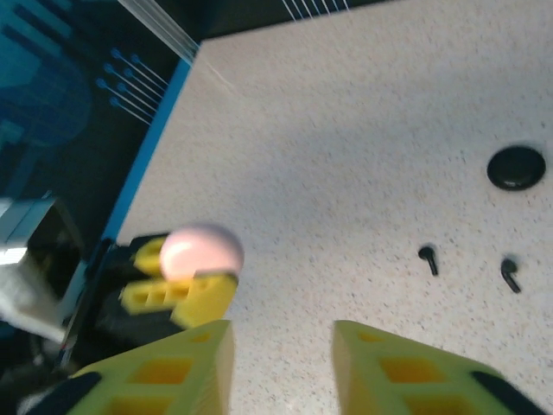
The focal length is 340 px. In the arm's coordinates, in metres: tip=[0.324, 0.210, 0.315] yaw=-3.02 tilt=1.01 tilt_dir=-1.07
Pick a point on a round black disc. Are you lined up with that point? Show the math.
Round black disc: at (515, 167)
Where the gripper would land if lowered straight down: (443, 361)
Gap right in the image: about 0.106 m
Gap up in the image: about 0.173 m
Image right, in the arm's axes = (cos(yaw), sin(yaw)) = (cos(-3.02), sin(-3.02)) = (-0.993, -0.121)
Image up, in the arm's axes = (-sin(yaw), cos(yaw)) = (0.121, -0.993)
Move = gap right * image right + gap up * image up = 0.106 * (-0.993, -0.121) + 0.173 * (0.121, -0.993) = (-0.084, -0.185) m
Target = tip + move = (0.324, 0.210) + (-0.084, -0.185) = (0.240, 0.025) m
Distance to move = sqrt((-0.084)^2 + (-0.185)^2) = 0.203 m
Lined up (within 0.02 m)? 0.203 >= 0.02, so no
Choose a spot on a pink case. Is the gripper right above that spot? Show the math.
Pink case: at (200, 250)
Where the gripper would land if lowered straight down: (443, 361)
Gap right in the image: about -0.083 m
Gap up in the image: about 0.054 m
Image right, in the arm's axes = (cos(yaw), sin(yaw)) = (cos(-3.02), sin(-3.02)) = (-0.993, -0.121)
Image up, in the arm's axes = (-sin(yaw), cos(yaw)) = (0.121, -0.993)
Move = gap right * image right + gap up * image up = -0.083 * (-0.993, -0.121) + 0.054 * (0.121, -0.993) = (0.089, -0.044) m
Target = tip + move = (0.324, 0.210) + (0.089, -0.044) = (0.413, 0.166) m
Distance to move = sqrt(0.089^2 + (-0.044)^2) = 0.099 m
Lined up (within 0.02 m)? 0.099 >= 0.02, so no
